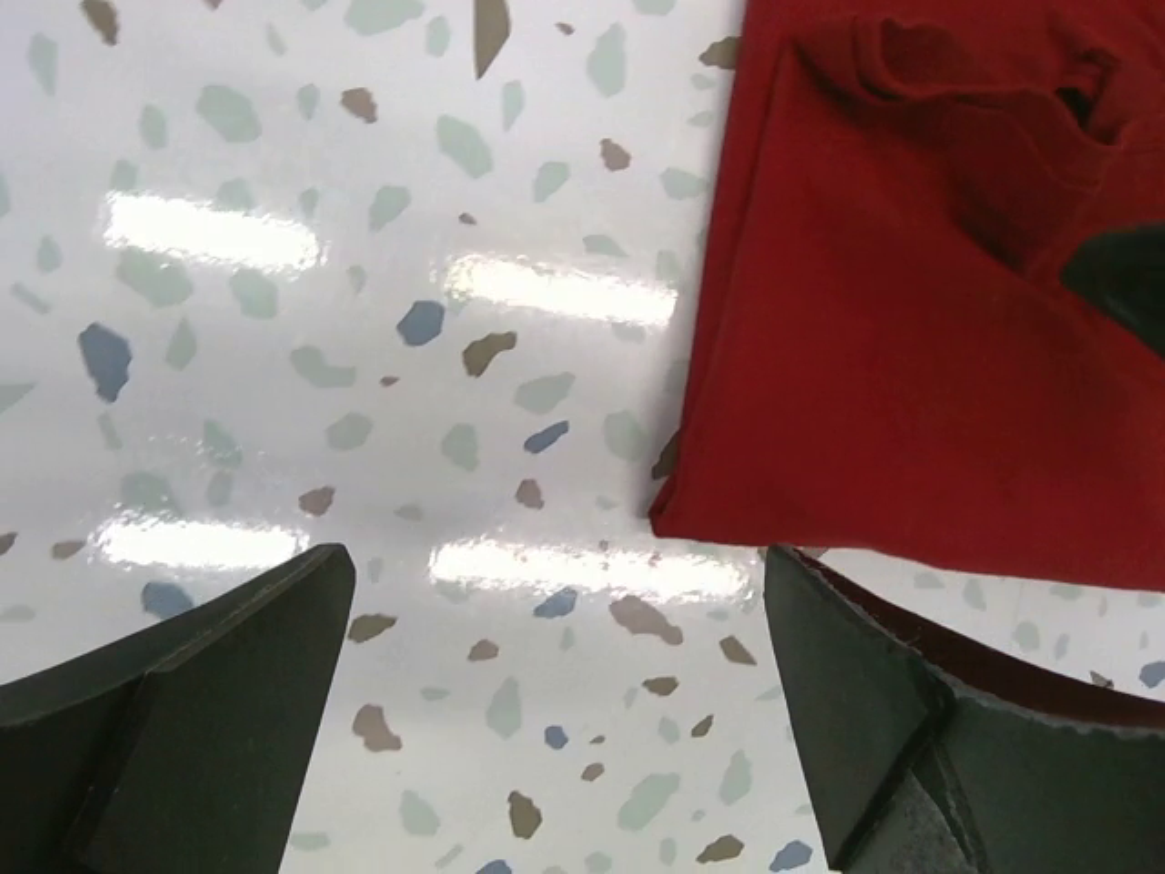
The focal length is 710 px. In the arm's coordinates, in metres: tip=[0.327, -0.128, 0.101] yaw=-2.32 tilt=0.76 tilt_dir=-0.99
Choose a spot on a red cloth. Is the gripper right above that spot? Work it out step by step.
Red cloth: at (903, 390)
Going straight down, the gripper lands at: (504, 489)
Error right in the image ≈ 0.136 m
Error up in the image ≈ 0.033 m
Image right, in the arm's axes = (cos(yaw), sin(yaw)) = (cos(-2.32), sin(-2.32)) = (-0.681, -0.732)
Image up, in the arm's axes = (-sin(yaw), cos(yaw)) = (0.732, -0.681)
Move = error right × image right + error up × image up = 0.136 × (-0.681, -0.732) + 0.033 × (0.732, -0.681) = (-0.068, -0.122) m
Target = tip + move = (0.327, -0.128) + (-0.068, -0.122) = (0.259, -0.250) m
Distance to move = √((-0.068)² + (-0.122)²) = 0.140 m
Lined up (within 0.02 m)? 0.140 ≥ 0.02, so no
